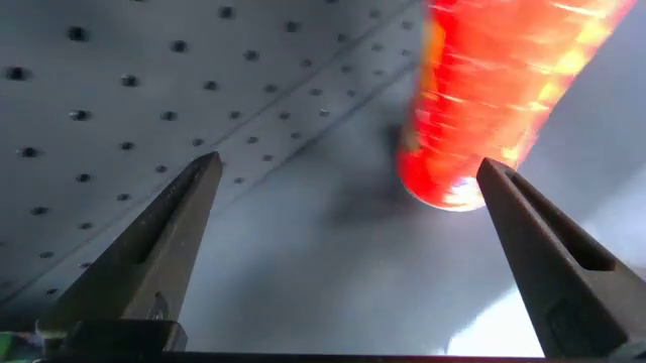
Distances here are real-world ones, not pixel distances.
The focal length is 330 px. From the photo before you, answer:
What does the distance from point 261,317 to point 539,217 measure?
0.526ft

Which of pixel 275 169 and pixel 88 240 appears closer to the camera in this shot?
pixel 88 240

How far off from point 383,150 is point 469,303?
0.106 metres

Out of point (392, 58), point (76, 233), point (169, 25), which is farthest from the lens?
point (392, 58)

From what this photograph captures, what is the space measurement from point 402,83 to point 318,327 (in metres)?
0.175

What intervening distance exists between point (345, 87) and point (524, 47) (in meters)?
0.123

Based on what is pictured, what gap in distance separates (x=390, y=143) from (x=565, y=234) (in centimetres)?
14.4

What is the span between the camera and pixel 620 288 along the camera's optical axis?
71 millimetres

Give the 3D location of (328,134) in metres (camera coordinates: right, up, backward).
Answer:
(0.004, 0.036, -0.235)

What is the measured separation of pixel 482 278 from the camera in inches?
7.11

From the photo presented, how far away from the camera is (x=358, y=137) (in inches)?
9.06

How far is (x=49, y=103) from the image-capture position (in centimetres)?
12.3

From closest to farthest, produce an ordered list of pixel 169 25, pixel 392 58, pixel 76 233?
1. pixel 169 25
2. pixel 76 233
3. pixel 392 58

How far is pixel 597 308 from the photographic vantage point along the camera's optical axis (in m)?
0.068

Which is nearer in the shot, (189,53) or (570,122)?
(189,53)

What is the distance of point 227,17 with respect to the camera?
14.1cm

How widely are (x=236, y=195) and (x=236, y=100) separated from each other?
75 mm

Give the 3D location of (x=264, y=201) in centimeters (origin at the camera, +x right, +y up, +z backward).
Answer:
(-3.9, -1.1, -22.5)

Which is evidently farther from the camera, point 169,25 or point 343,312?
point 343,312

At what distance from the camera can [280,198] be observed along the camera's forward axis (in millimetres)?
223

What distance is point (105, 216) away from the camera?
6.94 inches

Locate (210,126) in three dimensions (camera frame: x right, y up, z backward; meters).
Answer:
(-0.060, 0.031, -0.176)

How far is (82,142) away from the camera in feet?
0.462
